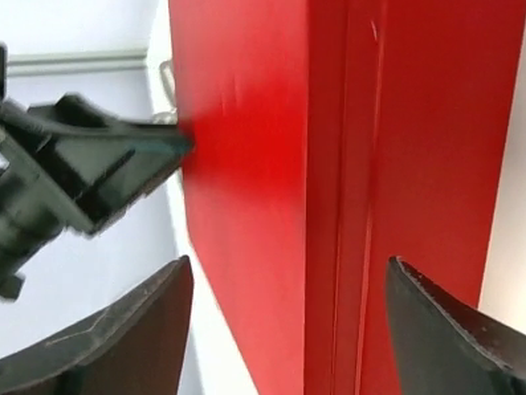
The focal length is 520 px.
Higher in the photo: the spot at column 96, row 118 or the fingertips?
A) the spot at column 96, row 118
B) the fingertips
A) the spot at column 96, row 118
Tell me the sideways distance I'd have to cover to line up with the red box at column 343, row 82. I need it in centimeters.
1.7 centimeters right
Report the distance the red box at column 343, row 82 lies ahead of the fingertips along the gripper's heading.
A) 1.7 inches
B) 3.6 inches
A) 1.7 inches
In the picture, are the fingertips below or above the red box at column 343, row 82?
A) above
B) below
B) below
